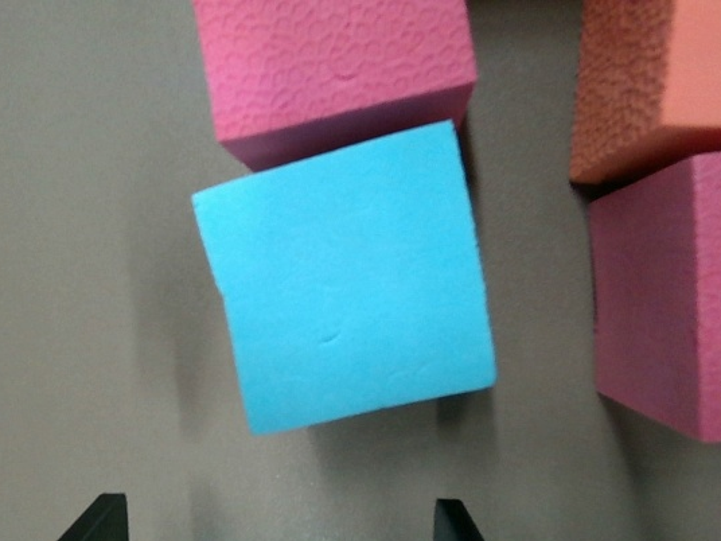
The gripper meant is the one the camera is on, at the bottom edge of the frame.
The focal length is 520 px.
To point my fingers straight at the red block at (338, 67), up or down in my image? Answer in a sentence.
To line up on the red block at (338, 67), the camera view shows the gripper should go up.
How far is the light blue block at (353, 276) from the tool's pointing line, up or down, in the wrist camera image? Answer in a sentence.
The gripper's vertical error to the light blue block at (353, 276), expressed in its own frame, is 7.8 centimeters up.
How far do I need to slide sideways to line up with the light blue block at (353, 276)? Answer in a sentence.
For the fingers to line up with the light blue block at (353, 276), the hand should shift 1.9 centimeters to the right.
What distance is the light blue block at (353, 276) from the camera at? Answer in a sentence.
In this image, the depth of the light blue block at (353, 276) is roughly 11.8 centimeters.
Would the gripper have to move left or right to meet the red block at (338, 67)? Answer in a sentence.
Measured against the claw, the red block at (338, 67) lies right.
